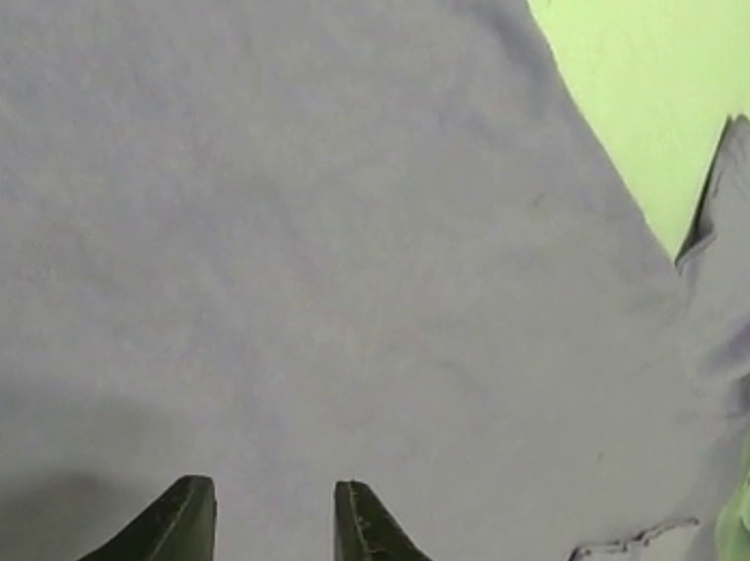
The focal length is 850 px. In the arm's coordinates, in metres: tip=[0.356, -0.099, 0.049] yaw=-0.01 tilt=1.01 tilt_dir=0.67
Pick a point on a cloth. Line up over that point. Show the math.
Cloth: pixel (56, 196)
Spot straight below the gripper: (132, 449)
Error right in the image ≈ -0.014 m
Error up in the image ≈ 0.051 m
Image right, in the arm's axes = (cos(yaw), sin(yaw)) = (cos(-0.01), sin(-0.01)) = (1.000, -0.010)
Image up, in the arm's axes = (-sin(yaw), cos(yaw)) = (0.010, 1.000)
Move = error right × image right + error up × image up = -0.014 × (1.000, -0.010) + 0.051 × (0.010, 1.000) = (-0.013, 0.051) m
New position = tip + move = (0.356, -0.099) + (-0.013, 0.051) = (0.343, -0.048) m
Distance to move = √((-0.013)² + 0.051²) = 0.053 m
Already lined up (within 0.02 m)? 0.053 ≥ 0.02, so no
